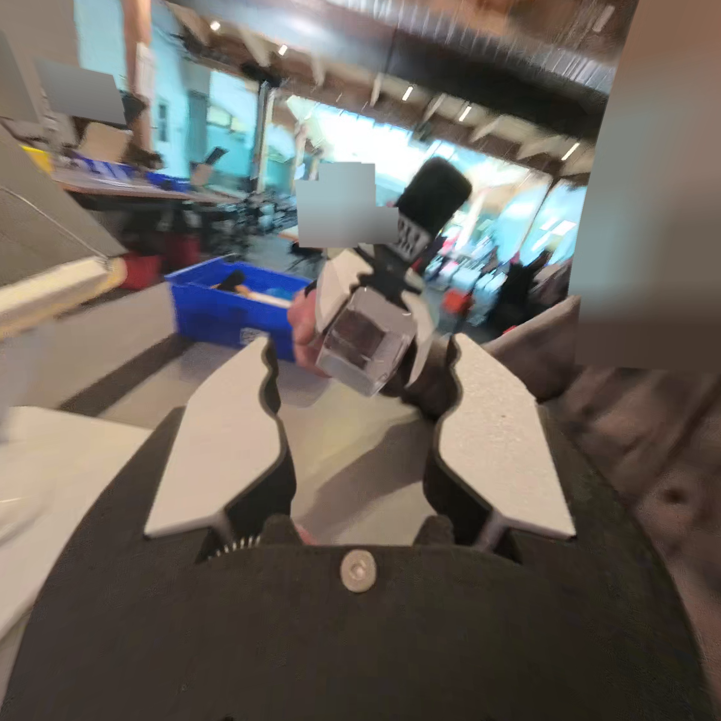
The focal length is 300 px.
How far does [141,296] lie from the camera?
0.62 meters

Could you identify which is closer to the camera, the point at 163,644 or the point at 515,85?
the point at 163,644

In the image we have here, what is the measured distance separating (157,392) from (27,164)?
0.25 metres

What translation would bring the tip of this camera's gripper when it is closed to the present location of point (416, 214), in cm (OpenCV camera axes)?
(4.4, -10.7, 10.1)

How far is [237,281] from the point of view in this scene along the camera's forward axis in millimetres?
548

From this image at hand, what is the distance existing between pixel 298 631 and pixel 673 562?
37.1cm

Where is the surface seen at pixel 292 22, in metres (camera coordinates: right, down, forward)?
(-0.723, -3.605, 3.228)

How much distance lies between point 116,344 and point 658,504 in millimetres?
681

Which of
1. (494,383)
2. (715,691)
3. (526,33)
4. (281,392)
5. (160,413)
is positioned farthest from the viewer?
(526,33)

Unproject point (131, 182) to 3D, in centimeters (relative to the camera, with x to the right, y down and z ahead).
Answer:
(-181.0, -140.6, 239.2)

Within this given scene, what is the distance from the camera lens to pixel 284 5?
3173 mm

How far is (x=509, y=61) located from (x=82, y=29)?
19.678 ft

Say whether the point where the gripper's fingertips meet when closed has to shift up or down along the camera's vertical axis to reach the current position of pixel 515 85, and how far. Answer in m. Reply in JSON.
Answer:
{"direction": "up", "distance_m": 3.073}

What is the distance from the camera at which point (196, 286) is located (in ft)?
1.54

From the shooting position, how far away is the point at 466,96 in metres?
3.48

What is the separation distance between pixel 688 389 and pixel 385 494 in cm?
30.6

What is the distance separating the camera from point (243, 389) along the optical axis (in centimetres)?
9.3

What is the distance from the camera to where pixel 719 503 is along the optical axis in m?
0.25

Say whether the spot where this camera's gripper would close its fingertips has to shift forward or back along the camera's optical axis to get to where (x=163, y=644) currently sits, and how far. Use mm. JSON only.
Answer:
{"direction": "back", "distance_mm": 101}

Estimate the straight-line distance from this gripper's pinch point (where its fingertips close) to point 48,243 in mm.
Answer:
260

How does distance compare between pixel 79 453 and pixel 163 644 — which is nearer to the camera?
pixel 163 644

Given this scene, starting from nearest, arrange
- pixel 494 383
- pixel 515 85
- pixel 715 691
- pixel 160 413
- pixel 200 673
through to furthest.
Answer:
1. pixel 200 673
2. pixel 494 383
3. pixel 715 691
4. pixel 160 413
5. pixel 515 85

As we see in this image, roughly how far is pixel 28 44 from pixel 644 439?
7.49 metres

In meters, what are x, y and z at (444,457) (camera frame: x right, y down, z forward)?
(0.020, 0.023, 0.072)

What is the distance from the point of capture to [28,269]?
20.0 centimetres

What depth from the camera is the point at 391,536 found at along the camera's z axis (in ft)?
0.99

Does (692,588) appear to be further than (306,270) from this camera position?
No
